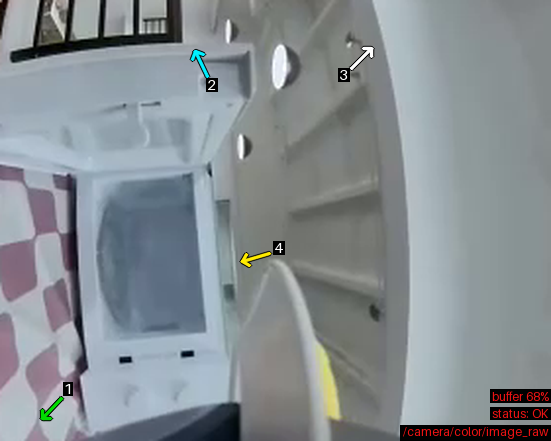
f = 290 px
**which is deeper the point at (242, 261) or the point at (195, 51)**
The point at (242, 261)

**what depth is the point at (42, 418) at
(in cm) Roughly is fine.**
24 cm

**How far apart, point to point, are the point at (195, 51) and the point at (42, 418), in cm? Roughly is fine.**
42 cm

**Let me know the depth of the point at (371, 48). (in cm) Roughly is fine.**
175 cm

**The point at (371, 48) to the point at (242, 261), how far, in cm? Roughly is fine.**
450 cm

